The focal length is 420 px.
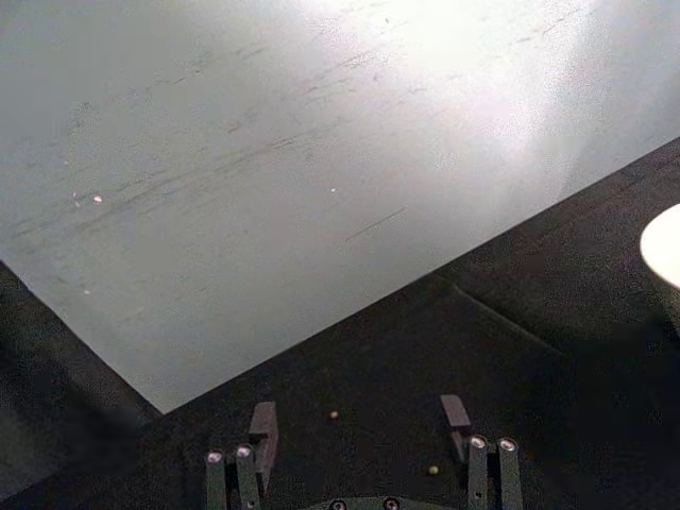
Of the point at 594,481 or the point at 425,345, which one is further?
the point at 425,345

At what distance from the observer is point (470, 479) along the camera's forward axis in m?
0.140

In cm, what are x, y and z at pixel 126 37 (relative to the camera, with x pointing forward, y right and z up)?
(55.1, -28.6, 28.1)

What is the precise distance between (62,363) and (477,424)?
538 millimetres

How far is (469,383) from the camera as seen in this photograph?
0.310 metres

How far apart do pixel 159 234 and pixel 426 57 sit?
514 mm

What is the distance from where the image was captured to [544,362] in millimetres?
303

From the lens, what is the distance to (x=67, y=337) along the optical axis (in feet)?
1.823

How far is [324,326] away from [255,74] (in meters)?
0.449

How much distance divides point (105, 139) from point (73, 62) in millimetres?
102

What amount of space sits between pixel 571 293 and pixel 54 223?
0.653 m

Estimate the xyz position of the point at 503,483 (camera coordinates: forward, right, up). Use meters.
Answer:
(0.136, 0.053, -0.077)

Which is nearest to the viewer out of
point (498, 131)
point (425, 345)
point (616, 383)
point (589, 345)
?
point (616, 383)

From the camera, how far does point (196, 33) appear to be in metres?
0.574

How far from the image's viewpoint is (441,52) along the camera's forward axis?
693 millimetres

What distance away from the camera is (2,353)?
519mm

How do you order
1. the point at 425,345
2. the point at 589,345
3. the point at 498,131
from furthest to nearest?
1. the point at 498,131
2. the point at 425,345
3. the point at 589,345

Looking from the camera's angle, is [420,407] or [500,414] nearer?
[500,414]

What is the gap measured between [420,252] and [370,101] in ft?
0.968

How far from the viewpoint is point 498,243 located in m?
0.444

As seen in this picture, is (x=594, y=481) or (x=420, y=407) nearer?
(x=594, y=481)

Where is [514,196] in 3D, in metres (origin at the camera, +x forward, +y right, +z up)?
(0.837, 0.347, 0.106)

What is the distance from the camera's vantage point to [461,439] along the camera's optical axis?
6.35 inches
